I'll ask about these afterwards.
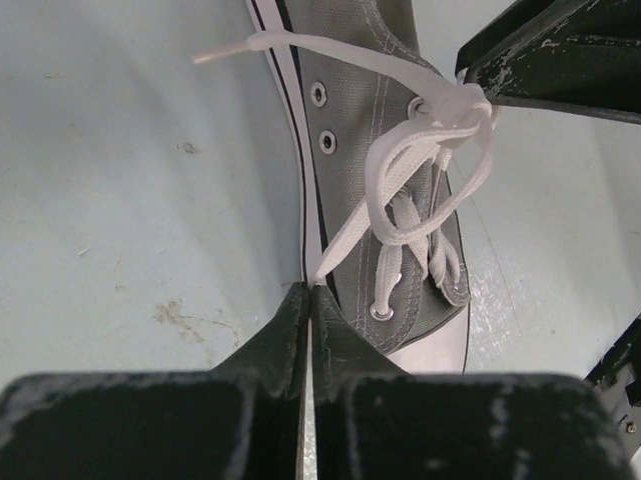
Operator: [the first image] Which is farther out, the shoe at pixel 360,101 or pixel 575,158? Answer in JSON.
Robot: {"answer": "pixel 575,158"}
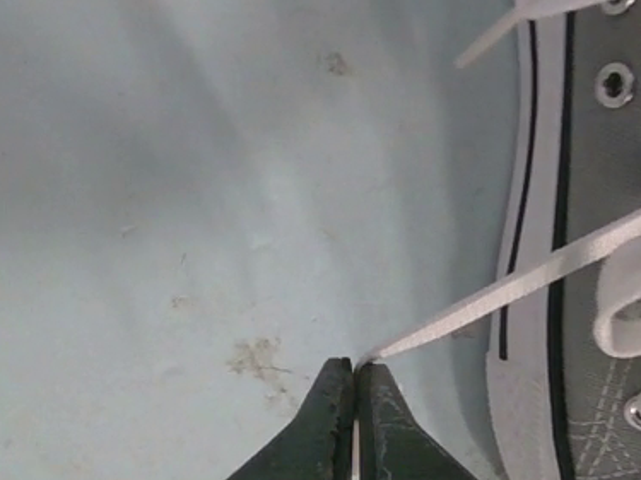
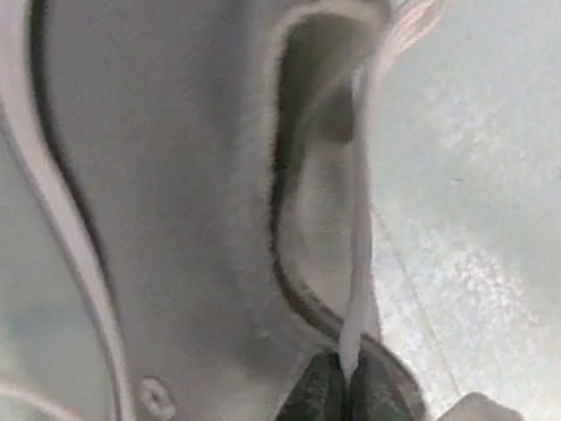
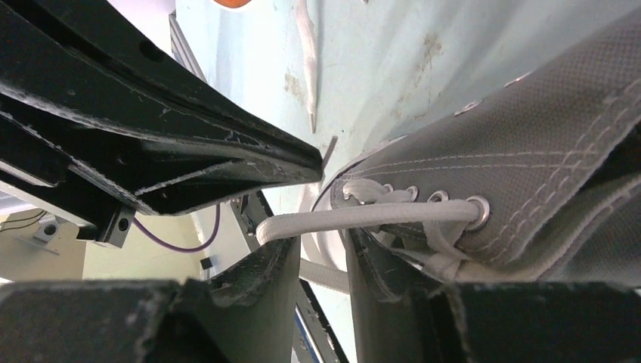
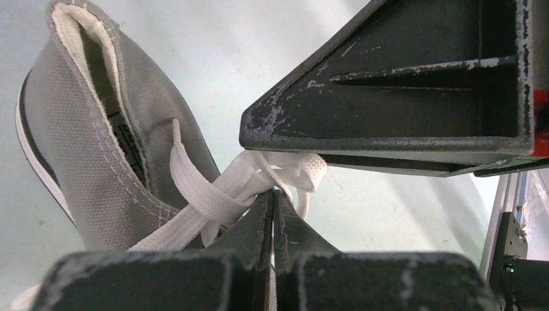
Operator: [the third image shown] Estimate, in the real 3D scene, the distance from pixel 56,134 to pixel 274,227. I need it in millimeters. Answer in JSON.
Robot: {"answer_mm": 39}
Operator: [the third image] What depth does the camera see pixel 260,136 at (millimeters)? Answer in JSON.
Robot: {"answer_mm": 113}
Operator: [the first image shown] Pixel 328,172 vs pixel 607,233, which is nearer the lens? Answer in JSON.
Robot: {"answer": "pixel 328,172"}
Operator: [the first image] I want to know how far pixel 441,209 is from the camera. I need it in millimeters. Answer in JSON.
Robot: {"answer_mm": 168}
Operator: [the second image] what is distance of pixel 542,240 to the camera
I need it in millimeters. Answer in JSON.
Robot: {"answer_mm": 165}
